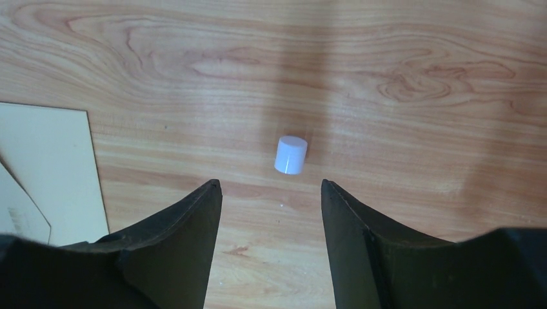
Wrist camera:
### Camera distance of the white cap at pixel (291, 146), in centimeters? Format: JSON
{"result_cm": 18.5}

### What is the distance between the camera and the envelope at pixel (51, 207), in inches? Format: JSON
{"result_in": 9.5}

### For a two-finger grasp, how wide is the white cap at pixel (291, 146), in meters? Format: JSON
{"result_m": 0.019}

